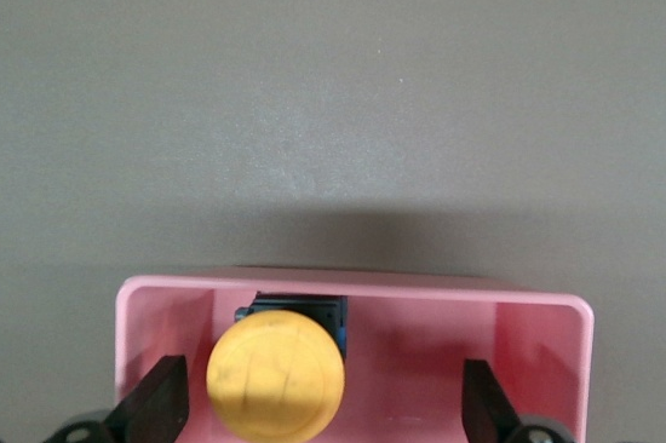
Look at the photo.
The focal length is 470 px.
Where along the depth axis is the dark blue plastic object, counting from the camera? 5.6 in
